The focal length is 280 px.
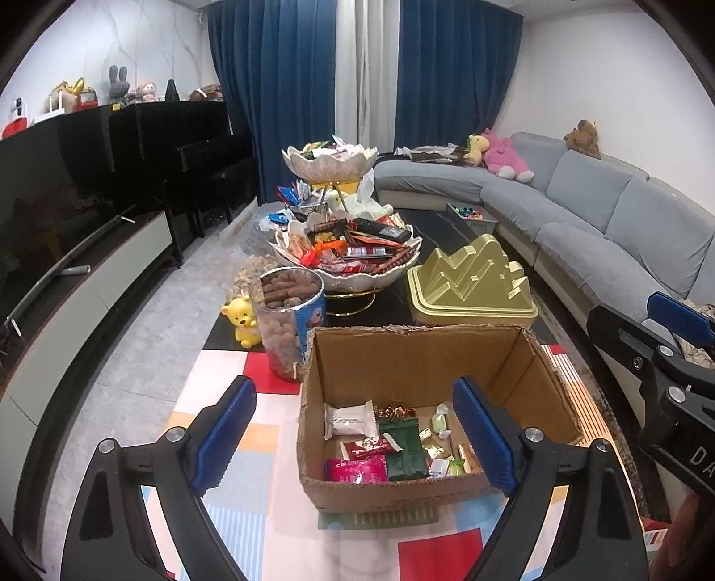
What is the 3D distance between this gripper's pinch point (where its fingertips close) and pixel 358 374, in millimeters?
171

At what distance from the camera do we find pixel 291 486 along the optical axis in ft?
0.861

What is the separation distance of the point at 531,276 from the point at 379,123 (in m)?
1.870

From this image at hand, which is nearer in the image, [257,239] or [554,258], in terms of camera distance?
[257,239]

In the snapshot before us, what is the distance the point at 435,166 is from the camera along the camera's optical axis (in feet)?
5.650

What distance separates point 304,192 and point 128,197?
127.6 centimetres

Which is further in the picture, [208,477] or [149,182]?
[149,182]

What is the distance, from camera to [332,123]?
203.6 cm

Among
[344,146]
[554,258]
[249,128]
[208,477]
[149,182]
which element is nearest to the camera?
[208,477]

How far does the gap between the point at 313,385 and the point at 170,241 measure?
1.589 meters

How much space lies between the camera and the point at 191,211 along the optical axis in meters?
1.671

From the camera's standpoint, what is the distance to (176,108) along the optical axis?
1.236m

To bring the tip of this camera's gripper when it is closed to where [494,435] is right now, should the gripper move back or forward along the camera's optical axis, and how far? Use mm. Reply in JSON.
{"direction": "back", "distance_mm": 57}

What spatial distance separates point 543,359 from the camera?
227mm

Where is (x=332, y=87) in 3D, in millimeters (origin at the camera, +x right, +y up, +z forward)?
(-188, 1877, 1837)

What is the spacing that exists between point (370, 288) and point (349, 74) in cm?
235.4

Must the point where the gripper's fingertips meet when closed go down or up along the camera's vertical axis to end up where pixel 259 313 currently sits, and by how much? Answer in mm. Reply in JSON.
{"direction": "up", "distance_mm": 23}

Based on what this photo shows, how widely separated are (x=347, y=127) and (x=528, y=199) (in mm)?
1628

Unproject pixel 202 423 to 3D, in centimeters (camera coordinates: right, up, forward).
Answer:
(-5.0, -4.0, 7.5)

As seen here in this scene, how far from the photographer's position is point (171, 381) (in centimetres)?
82.3

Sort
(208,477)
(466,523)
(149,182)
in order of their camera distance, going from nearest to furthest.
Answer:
(208,477) → (466,523) → (149,182)

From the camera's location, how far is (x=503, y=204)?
1.365 metres

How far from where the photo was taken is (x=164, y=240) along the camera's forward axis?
126.9 centimetres

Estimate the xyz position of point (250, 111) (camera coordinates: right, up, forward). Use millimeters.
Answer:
(-945, 1752, 1918)

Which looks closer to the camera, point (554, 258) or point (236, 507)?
point (236, 507)

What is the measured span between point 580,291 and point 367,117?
2.139 m

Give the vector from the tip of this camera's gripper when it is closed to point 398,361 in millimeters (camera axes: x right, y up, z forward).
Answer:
(48, -26, 156)
